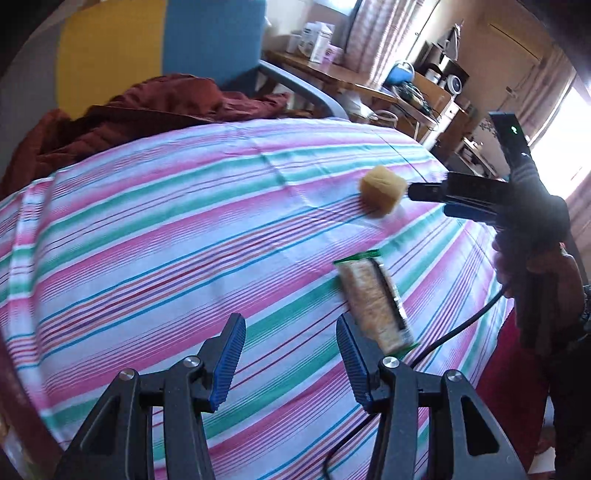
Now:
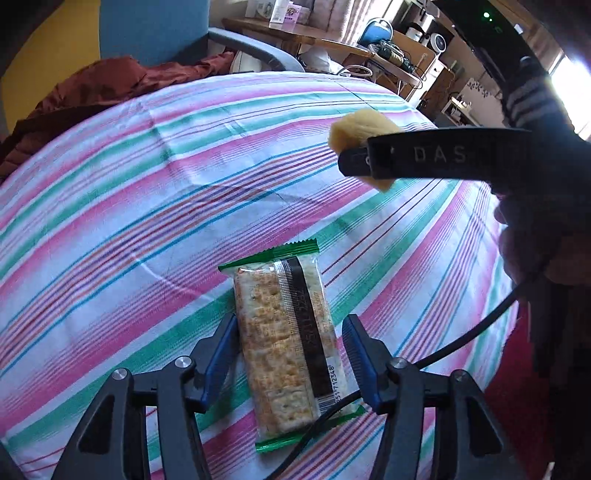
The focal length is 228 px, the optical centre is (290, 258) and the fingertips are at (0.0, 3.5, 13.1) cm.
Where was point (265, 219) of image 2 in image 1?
[354, 235]
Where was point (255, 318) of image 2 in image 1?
[363, 288]
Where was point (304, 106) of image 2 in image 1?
[361, 157]
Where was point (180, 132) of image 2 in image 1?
[285, 163]
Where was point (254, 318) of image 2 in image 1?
[362, 288]
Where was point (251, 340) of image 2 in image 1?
[362, 297]
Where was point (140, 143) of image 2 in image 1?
[254, 164]
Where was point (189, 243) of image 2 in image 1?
[313, 243]
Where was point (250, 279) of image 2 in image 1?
[356, 267]
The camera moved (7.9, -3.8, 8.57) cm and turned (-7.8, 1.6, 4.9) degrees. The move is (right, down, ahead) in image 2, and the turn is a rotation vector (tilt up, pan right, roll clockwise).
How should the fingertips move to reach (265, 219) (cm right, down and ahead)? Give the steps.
Match in image 1: (354, 235)
Lens distortion: small
Without the rotation = (354, 235) rotated by (7.8, -1.6, -4.9) degrees = (345, 198)
Disparity in x = 345 − 265 = 80 px
Pixels from centre = 345 − 290 = 55 px
Depth = (focal length × move right − pixels from centre × move ahead) / disparity = (228 × 7.9 − 55 × 8.57) / 80 = (1801.2 − 471.35) / 80 = 1329.85 / 80 = 16.6 cm
Right of the camera = (x − centre x) × depth / focal length = (265 − 290) × 16.6 / 228 = -1.8 cm
Down from the camera = (y − centre y) × depth / focal length = (219 − 258) × 16.6 / 228 = -2.8 cm
Offset = (right, down, depth) − fingertips = (-1.8, -2.8, 16.6) − (0.0, 3.5, 13.1) = (-1.8, -6.3, 3.5) cm
Between the fingers? no
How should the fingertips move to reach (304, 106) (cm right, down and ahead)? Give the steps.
Match in image 1: (361, 157)
Lens distortion: too large to triangulate
Estimated depth ≈ 24.6 cm
Right of the camera ≈ 1.9 cm
Down from the camera ≈ -19.5 cm
Offset = (right, down, depth) − fingertips = (1.9, -19.5, 24.6) − (0.0, 3.5, 13.1) = (1.9, -23.0, 11.5) cm
Between the fingers? no
